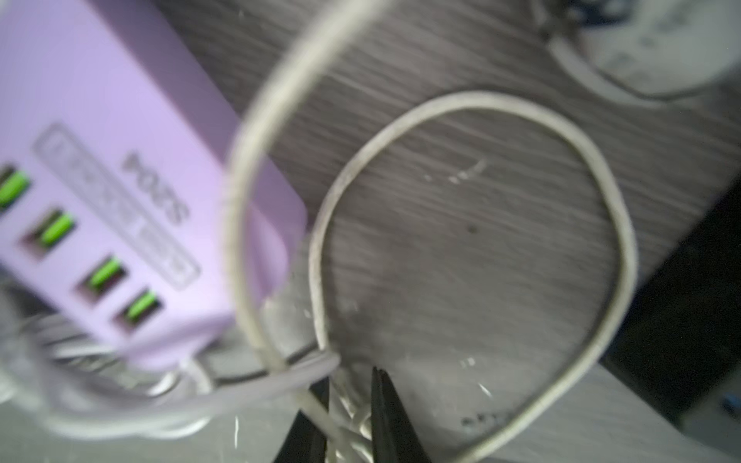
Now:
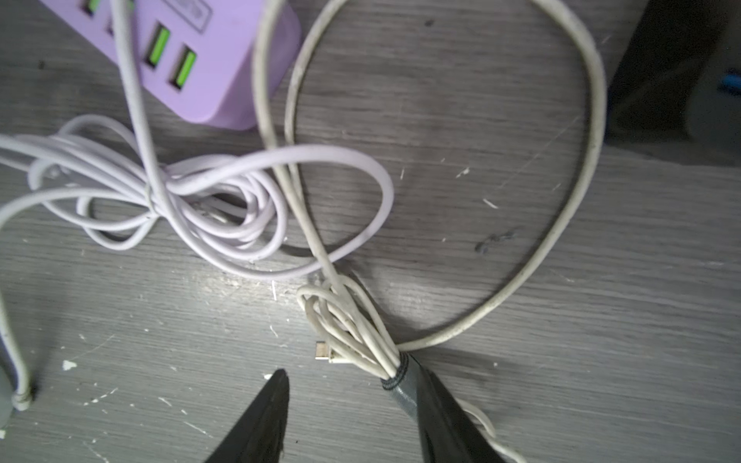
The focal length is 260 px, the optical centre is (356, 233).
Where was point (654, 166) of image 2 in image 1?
[623, 381]
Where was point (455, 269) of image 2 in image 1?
[438, 437]
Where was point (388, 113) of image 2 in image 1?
[408, 298]
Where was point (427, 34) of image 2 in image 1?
[467, 239]
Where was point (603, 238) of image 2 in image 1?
[569, 426]
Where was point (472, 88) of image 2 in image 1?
[496, 294]
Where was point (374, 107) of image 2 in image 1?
[395, 291]
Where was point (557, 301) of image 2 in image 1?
out of view
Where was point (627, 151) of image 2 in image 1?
[608, 367]
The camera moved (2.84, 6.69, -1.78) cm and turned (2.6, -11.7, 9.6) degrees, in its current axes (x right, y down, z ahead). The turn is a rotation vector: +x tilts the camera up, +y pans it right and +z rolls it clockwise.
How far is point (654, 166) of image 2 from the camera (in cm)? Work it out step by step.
In image 1: (623, 381)
Lens distortion: small, but non-square pixels can throw off triangulation
Estimated depth ≈ 10.1 cm
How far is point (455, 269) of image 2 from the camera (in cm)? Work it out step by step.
In image 1: (438, 437)
Lens distortion: small, but non-square pixels can throw off triangulation
Estimated depth ≈ 12.1 cm
